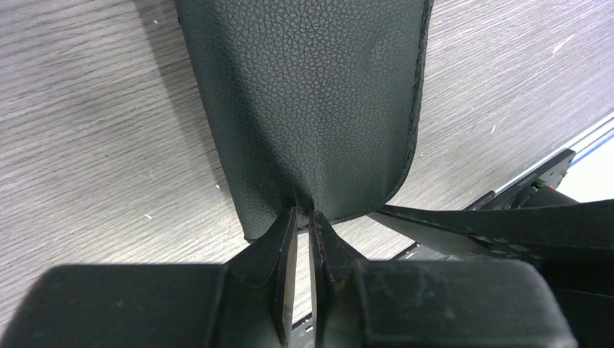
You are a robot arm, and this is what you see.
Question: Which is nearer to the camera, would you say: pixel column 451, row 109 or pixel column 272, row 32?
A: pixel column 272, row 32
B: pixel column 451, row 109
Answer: A

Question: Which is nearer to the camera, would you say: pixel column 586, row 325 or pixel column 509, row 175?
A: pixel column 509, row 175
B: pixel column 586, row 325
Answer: B

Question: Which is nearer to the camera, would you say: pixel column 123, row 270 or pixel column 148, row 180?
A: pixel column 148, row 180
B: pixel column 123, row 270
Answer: B

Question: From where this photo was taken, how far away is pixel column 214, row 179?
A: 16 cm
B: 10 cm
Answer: A

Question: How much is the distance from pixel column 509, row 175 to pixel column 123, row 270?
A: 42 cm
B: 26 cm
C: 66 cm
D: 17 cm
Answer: A

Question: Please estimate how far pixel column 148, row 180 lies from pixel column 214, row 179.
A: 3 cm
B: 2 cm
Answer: A

